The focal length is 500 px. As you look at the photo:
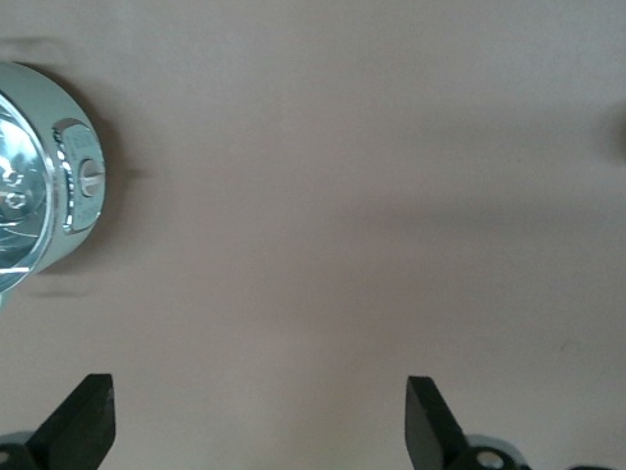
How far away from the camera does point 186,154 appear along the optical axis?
0.59m

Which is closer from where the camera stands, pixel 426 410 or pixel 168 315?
pixel 426 410

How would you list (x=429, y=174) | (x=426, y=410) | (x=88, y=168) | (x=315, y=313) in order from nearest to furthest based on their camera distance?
(x=426, y=410) → (x=88, y=168) → (x=429, y=174) → (x=315, y=313)

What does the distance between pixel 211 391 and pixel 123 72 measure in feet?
1.42

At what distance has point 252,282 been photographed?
2.101 feet

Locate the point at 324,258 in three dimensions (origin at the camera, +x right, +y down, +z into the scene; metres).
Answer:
(0.014, 0.029, 0.631)

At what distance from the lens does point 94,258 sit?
2.068 ft

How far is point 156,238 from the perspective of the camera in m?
0.62

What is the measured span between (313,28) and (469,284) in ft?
1.21

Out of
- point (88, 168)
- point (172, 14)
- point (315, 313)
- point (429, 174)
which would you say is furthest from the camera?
point (315, 313)

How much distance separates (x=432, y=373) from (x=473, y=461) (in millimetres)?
600

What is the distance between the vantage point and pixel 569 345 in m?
0.67

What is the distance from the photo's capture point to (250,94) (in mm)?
572

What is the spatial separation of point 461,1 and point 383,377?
0.47m

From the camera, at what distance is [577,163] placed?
598 mm

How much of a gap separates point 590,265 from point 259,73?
472 mm

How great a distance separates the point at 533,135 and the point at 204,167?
1.287ft

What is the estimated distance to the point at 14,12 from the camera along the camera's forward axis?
54.2cm

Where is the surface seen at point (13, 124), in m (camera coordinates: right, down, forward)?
(-0.317, -0.116, 0.503)

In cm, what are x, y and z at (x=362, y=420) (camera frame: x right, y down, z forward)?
(6.8, 25.7, 70.1)

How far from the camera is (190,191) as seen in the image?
60.5 cm

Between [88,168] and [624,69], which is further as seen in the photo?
[624,69]

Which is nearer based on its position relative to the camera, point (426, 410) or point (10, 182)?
point (426, 410)
